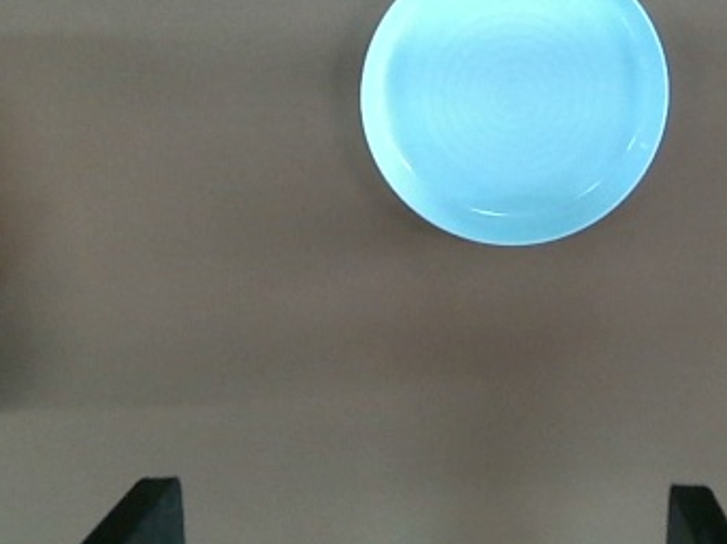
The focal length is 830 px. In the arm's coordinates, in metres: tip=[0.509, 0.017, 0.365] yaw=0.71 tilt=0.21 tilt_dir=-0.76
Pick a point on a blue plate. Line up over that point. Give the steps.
Blue plate: pixel (514, 82)
Going straight down, the gripper lands at: (451, 114)
Offset right in the picture ≈ 0.039 m
Offset up in the picture ≈ 0.019 m
Picture right, in the arm's axes = (cos(yaw), sin(yaw)) = (cos(0.71), sin(0.71)) = (0.758, 0.652)
Picture up, in the arm's axes = (-sin(yaw), cos(yaw)) = (-0.652, 0.758)
Move = offset right × picture right + offset up × picture up = 0.039 × (0.758, 0.652) + 0.019 × (-0.652, 0.758) = (0.017, 0.040) m
Goal = tip + move = (0.509, 0.017) + (0.017, 0.040) = (0.526, 0.057) m
Length of the move = √(0.017² + 0.040²) = 0.043 m
Lined up before moving (within 0.02 m)? 0.043 ≥ 0.02, so no
